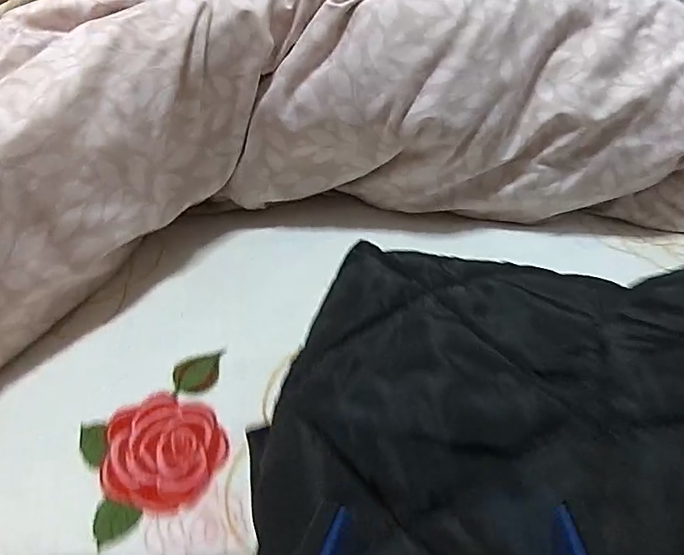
the folded black jacket seen at (x=621, y=409) distance from lens: 173 millimetres
the point at (x=386, y=64) camera depth: 383 millimetres
the point at (x=669, y=42) rearward offset from the point at (x=470, y=377): 199 millimetres
proximity winner the point at (x=610, y=270) vs the point at (x=506, y=502): the point at (x=506, y=502)
nearer item, the point at (x=332, y=363) vs the point at (x=280, y=477): the point at (x=280, y=477)
spatial distance the point at (x=669, y=42) to the folded black jacket seen at (x=621, y=409): 426 millimetres
Distance (the point at (x=332, y=363), the point at (x=610, y=270)): 311 millimetres
